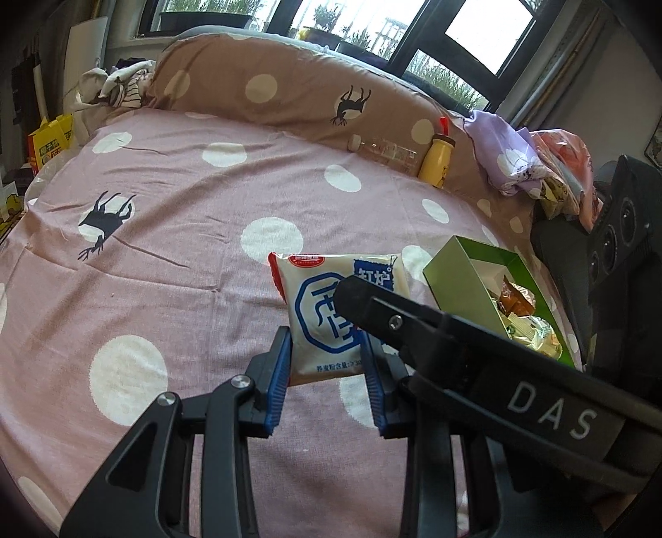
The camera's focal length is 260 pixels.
Please report the distance between the lens and the green box at 459,277.
A. 26.5 cm
B. 49.9 cm
=> A.
Find the distance between the brown pillow at 290,86 and the camera.
A. 120.5 cm
B. 25.0 cm
C. 71.4 cm
D. 42.2 cm
=> D.
Which one is farther, camera-wise: the surface at 252,416 or the snack pack at 326,314?
A. the snack pack at 326,314
B. the surface at 252,416
=> A.
What's the camera-distance offset of the yellow bottle at 437,159 beyond the pink spotted bedsheet at 174,232?
A. 32.2 cm
B. 67.9 cm
=> A.
Is the surface at 198,96 or is the surface at 526,136 the farther one from the camera?
A. the surface at 526,136
B. the surface at 198,96
=> A.
